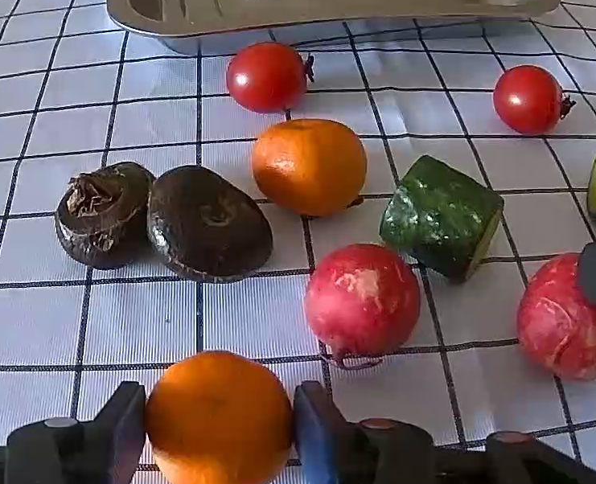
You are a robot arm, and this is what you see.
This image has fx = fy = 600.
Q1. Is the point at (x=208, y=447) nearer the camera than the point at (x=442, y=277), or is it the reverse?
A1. the point at (x=208, y=447)

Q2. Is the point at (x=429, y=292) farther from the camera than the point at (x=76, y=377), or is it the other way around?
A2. the point at (x=429, y=292)

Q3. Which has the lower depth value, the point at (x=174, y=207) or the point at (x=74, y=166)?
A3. the point at (x=174, y=207)

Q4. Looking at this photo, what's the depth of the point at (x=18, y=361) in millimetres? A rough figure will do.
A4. 190 millimetres

